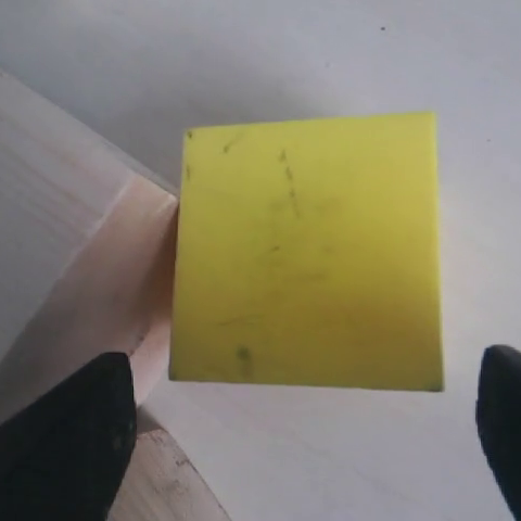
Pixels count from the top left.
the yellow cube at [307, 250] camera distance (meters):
0.117
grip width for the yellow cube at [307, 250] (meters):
0.059
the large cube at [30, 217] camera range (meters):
0.114
